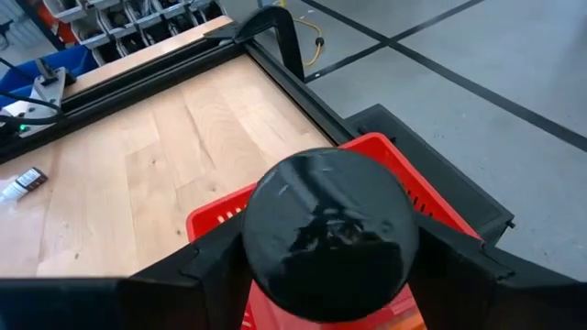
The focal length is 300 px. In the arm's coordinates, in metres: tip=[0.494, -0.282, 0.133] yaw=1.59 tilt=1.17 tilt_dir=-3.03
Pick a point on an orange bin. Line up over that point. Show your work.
Orange bin: pixel (398, 316)
Going straight down, the gripper lands at: (323, 217)
Gap right in the picture ≈ 0.025 m
Gap up in the picture ≈ -0.014 m
Picture right, in the arm's axes = (cos(yaw), sin(yaw)) = (cos(1.59), sin(1.59)) = (-0.019, 1.000)
Picture up, in the arm's axes = (-sin(yaw), cos(yaw)) = (-1.000, -0.019)
Move = gap right × picture right + gap up × picture up = 0.025 × (-0.019, 1.000) + (-0.014) × (-1.000, -0.019) = (0.014, 0.025) m
Goal = tip + move = (0.494, -0.282) + (0.014, 0.025) = (0.508, -0.257) m
Distance to move = √(0.014² + 0.025²) = 0.029 m
Already lined up (within 0.02 m)? 0.029 ≥ 0.02, so no
